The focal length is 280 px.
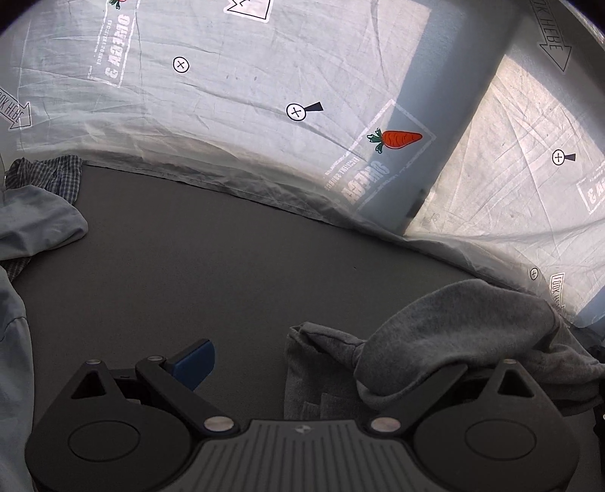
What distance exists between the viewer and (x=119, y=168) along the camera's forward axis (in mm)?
398

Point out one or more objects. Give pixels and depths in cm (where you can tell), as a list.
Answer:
- dark counter [227,273]: 32.3 cm
- grey garment [454,333]

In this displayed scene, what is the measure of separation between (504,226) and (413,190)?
0.607ft

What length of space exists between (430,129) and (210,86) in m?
0.311

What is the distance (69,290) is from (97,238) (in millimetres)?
86

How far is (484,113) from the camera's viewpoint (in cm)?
26.7

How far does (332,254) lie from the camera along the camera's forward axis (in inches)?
15.46

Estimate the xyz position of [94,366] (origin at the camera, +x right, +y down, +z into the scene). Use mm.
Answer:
(-74, 33, 77)

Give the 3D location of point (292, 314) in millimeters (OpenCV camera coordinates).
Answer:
(-10, 42, 312)

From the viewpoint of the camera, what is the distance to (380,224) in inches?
17.23

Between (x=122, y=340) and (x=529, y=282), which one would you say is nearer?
(x=122, y=340)

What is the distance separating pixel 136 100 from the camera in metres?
0.340

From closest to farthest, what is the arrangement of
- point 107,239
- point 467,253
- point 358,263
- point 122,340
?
point 122,340
point 107,239
point 358,263
point 467,253

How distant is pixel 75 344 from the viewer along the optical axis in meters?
0.212

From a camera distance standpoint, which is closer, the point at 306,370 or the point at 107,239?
the point at 306,370

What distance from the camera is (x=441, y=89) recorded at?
0.870ft

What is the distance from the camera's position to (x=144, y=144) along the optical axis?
39.8 centimetres
